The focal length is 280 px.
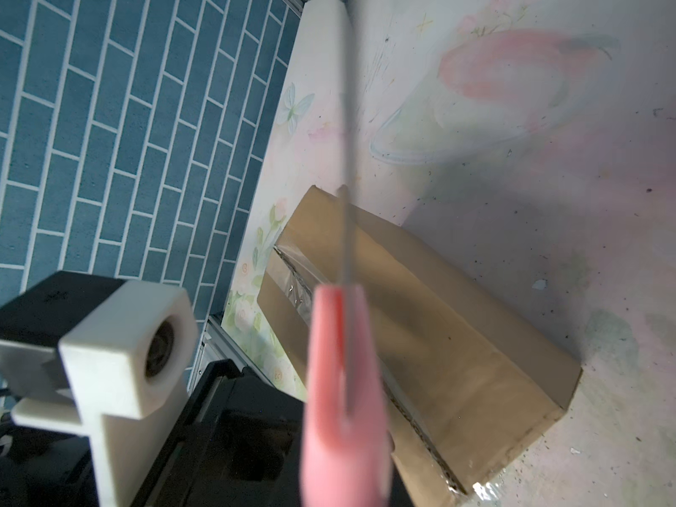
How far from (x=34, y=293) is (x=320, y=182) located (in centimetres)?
45.7

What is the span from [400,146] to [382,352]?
1.024 feet

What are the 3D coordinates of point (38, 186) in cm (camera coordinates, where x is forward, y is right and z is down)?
(46.1, -48.5, -10.0)

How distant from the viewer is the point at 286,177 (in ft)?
1.94

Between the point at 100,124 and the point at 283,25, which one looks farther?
the point at 283,25

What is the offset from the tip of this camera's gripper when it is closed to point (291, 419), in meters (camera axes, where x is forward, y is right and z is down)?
(0.030, -0.018, 0.014)

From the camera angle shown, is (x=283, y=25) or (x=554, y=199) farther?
(x=283, y=25)

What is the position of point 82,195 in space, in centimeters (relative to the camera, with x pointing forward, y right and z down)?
(50.1, -45.0, -9.4)

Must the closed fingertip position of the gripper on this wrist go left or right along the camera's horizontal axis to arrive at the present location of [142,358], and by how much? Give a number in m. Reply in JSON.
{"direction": "left", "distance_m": 0.051}

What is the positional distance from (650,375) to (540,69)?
0.956 ft

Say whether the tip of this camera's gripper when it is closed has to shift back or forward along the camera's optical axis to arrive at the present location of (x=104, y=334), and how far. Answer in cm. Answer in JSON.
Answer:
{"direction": "back", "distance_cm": 1.9}

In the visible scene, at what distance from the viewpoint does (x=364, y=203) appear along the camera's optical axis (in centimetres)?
44.6

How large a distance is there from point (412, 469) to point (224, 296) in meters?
0.75

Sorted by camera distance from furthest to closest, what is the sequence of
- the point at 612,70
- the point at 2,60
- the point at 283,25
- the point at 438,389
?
the point at 283,25 → the point at 2,60 → the point at 612,70 → the point at 438,389

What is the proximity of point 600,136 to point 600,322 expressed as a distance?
0.16 m

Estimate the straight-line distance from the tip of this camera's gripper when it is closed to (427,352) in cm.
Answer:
9.8

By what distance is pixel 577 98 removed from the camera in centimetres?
29.1

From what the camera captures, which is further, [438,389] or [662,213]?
[662,213]

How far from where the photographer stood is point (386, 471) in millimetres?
64

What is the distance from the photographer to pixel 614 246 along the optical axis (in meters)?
0.25

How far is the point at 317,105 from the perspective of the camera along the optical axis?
1.841ft

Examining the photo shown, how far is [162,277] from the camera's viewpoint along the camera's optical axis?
2.054ft

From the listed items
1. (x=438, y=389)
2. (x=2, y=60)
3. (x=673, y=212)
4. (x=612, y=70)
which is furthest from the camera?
(x=2, y=60)

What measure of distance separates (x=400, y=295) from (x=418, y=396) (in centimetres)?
5.9

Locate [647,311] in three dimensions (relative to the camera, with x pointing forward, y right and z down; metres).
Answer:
(0.234, 0.253, 0.044)

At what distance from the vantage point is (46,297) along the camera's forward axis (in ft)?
0.28

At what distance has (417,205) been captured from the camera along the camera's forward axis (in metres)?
0.39
